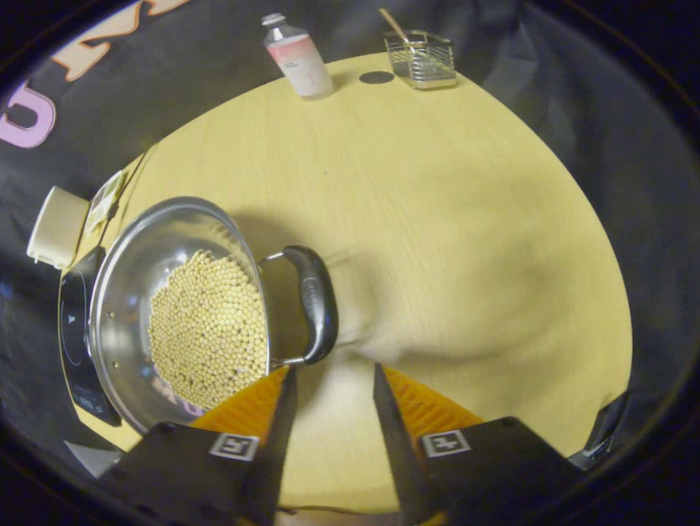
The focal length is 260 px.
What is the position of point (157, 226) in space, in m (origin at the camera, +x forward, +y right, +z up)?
(0.210, -0.201, 0.045)

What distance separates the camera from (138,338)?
23.4 cm

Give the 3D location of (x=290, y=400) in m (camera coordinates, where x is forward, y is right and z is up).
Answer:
(0.110, -0.029, -0.079)

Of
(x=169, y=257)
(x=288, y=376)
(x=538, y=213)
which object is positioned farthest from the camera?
(x=169, y=257)

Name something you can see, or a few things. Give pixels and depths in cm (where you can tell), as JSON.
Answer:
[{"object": "wire holder", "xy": [420, 55]}, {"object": "dark cap", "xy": [376, 77], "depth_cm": 31.5}, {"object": "small bottle", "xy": [297, 55]}, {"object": "steel pot", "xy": [139, 294], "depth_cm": 24.1}]

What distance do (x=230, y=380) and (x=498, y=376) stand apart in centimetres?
24.7

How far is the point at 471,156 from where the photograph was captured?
0.776ft

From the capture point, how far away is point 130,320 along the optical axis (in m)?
0.233

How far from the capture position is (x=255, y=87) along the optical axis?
383mm

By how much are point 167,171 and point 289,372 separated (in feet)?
1.501

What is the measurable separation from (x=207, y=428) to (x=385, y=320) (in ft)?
0.536

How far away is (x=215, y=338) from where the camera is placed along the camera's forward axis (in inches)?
8.63

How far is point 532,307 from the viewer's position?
0.182 m

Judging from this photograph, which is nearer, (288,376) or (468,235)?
(288,376)

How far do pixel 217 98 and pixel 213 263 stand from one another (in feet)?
1.439

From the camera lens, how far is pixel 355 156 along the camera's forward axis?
0.265 metres

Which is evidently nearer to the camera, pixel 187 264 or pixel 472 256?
pixel 472 256

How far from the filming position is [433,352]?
0.190 metres
